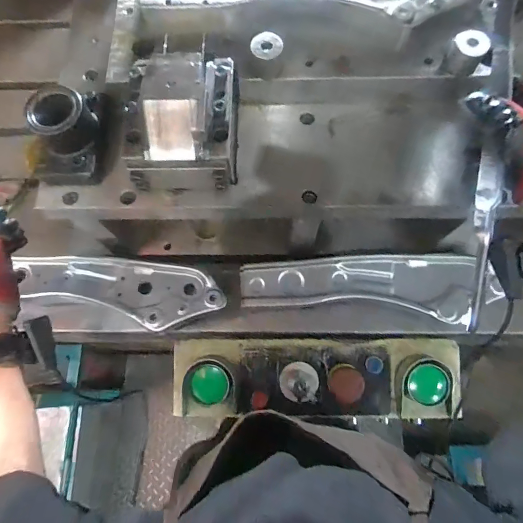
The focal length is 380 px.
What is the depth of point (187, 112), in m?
0.433
